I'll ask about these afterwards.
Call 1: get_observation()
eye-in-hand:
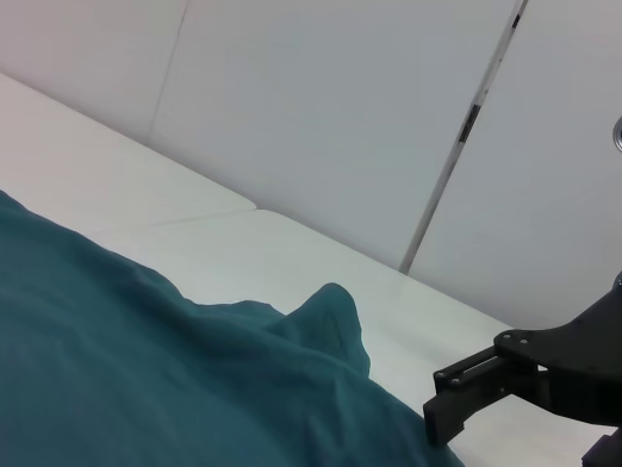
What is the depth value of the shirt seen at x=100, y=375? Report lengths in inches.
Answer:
15.6 inches
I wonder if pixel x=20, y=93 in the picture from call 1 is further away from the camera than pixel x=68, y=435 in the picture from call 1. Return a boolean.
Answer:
true
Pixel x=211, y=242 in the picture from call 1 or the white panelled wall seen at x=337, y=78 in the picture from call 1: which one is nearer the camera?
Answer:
pixel x=211, y=242 in the picture from call 1
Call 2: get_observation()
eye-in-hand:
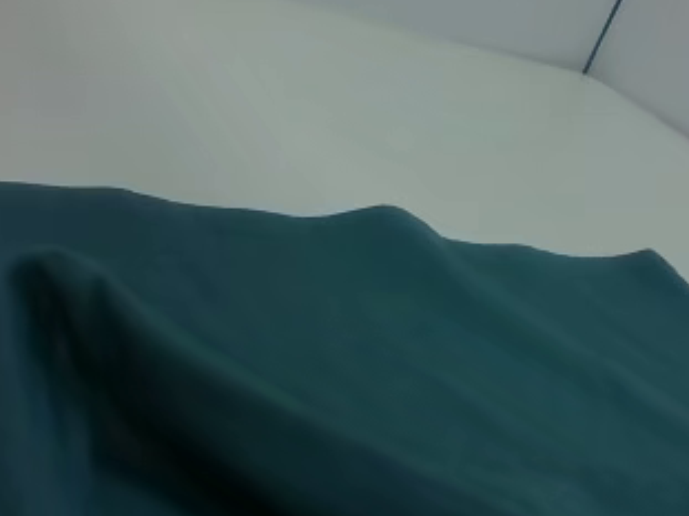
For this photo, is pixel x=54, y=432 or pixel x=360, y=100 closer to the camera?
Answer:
pixel x=54, y=432
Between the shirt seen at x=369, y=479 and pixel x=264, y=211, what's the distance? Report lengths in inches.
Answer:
10.7 inches
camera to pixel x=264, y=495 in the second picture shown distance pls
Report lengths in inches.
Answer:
14.3 inches
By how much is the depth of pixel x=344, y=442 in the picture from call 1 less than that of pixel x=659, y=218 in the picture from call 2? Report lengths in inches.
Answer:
18.9 inches
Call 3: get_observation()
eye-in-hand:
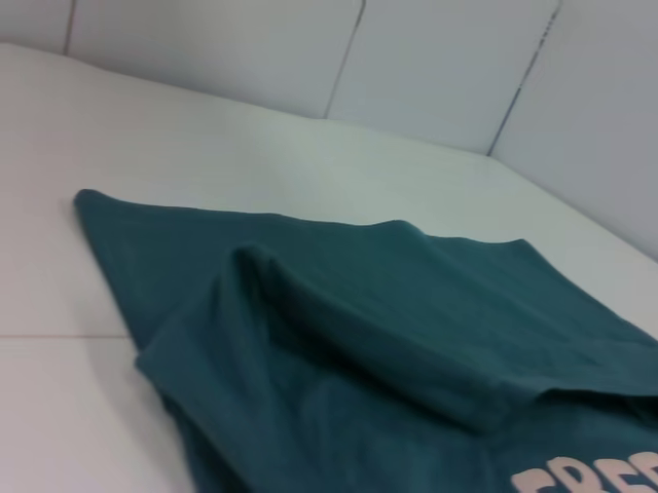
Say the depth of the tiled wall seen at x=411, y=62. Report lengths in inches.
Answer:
40.8 inches
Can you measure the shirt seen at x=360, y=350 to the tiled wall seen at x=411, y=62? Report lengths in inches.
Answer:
30.7 inches
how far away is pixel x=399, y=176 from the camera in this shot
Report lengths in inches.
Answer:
34.3 inches
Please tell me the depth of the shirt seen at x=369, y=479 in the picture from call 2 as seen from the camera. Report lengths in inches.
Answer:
14.2 inches
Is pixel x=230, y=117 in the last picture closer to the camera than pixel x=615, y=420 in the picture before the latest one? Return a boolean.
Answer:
false
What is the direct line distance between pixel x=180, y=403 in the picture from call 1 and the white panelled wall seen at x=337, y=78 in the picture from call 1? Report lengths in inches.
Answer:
21.4 inches
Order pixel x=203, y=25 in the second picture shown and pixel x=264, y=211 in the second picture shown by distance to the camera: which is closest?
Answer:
pixel x=264, y=211 in the second picture shown
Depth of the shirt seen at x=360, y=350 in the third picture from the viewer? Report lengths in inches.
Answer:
14.2 inches
